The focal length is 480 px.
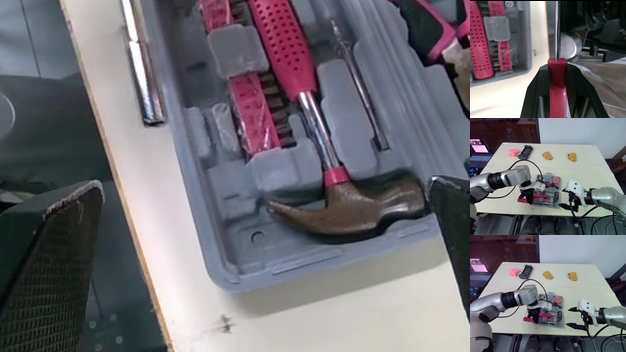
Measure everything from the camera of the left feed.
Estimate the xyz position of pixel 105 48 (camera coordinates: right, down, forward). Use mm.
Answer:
(-80, -79, 291)

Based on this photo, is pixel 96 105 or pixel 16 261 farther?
pixel 96 105

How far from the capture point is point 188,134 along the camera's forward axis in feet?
0.837

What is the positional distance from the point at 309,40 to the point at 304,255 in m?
0.120

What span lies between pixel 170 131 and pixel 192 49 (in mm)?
50

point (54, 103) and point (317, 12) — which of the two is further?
point (54, 103)

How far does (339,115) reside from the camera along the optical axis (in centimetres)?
25.0

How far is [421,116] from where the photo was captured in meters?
0.243

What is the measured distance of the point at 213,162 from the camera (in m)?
0.252

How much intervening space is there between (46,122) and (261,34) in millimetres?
215

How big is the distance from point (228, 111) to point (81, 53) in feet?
0.356

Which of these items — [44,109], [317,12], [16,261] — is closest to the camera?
[16,261]

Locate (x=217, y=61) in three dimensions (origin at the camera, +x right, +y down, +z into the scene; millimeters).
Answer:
(-9, -64, 263)

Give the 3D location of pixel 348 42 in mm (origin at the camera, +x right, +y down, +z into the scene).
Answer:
(62, -74, 261)

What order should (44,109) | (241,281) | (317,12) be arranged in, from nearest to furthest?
(241,281), (317,12), (44,109)

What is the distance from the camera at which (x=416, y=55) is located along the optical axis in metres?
0.255

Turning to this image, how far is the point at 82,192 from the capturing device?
0.090 meters

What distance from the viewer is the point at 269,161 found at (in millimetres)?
245

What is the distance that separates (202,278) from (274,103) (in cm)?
10.0

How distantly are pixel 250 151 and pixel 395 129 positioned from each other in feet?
0.242

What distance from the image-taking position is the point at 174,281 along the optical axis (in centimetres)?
24.6

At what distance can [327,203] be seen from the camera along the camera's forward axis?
9.29 inches
